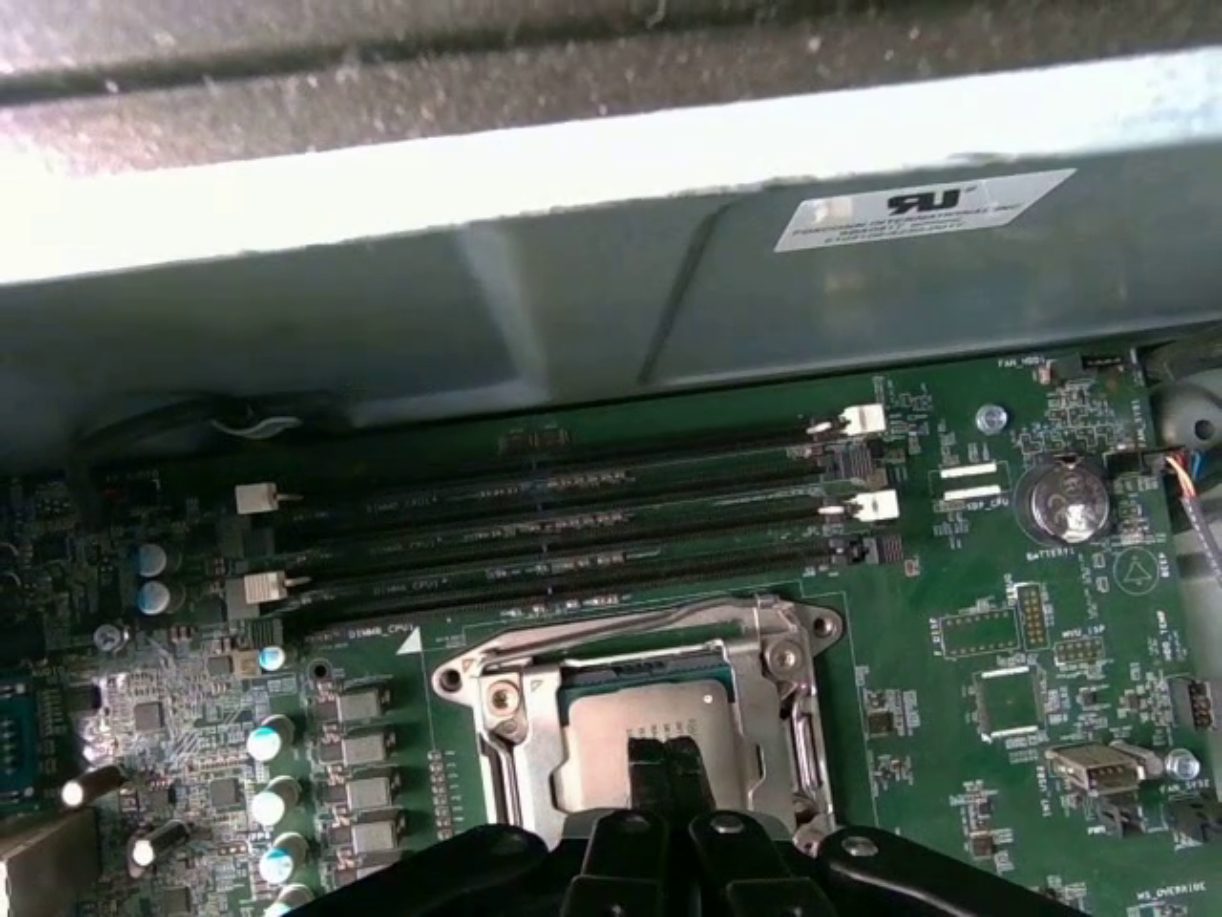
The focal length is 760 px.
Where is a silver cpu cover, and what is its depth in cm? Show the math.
Location: (718, 673)
Opposite edges: (476, 731), (818, 712)
Apparent size = √((818 - 476)² + (731 - 712)²) = 343 px
True size ≈ 8.3 cm
Distance = focal length × true size / apparent size = 760 × 8.3 / 343 = 18.4 cm
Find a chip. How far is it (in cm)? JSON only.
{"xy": [146, 715], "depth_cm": 18.4}
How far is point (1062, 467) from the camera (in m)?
0.190
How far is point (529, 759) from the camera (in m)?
0.181
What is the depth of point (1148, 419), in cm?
19.9
